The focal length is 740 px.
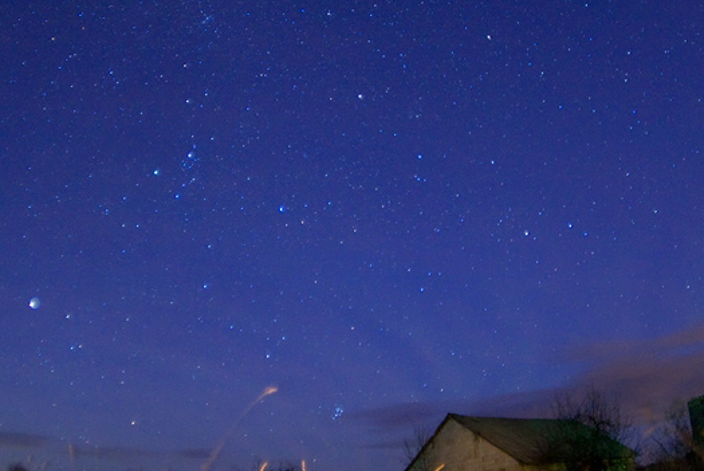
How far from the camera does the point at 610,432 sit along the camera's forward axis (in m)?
32.0

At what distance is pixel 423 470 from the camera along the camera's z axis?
145 ft

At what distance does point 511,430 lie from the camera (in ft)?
145

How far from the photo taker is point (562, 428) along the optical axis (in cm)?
3342

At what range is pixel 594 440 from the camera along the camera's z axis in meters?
31.7

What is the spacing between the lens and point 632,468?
14.3 m

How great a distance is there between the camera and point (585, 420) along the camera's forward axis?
32.6m
